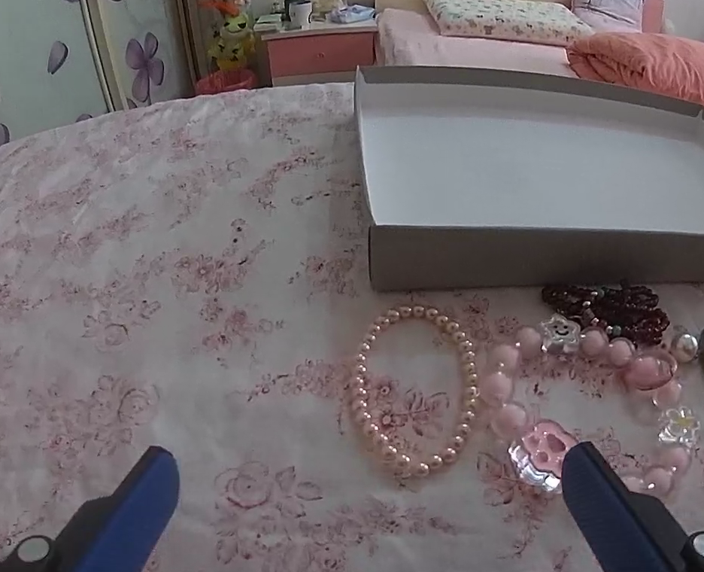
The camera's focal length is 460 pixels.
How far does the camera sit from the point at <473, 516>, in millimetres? 129
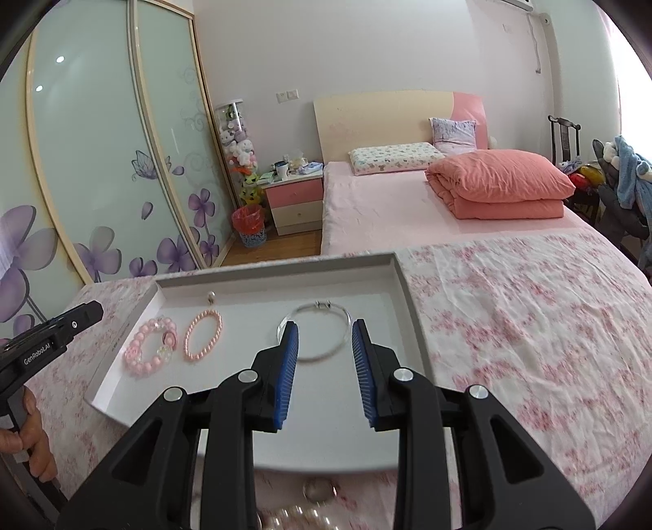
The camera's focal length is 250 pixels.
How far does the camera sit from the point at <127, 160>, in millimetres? 944
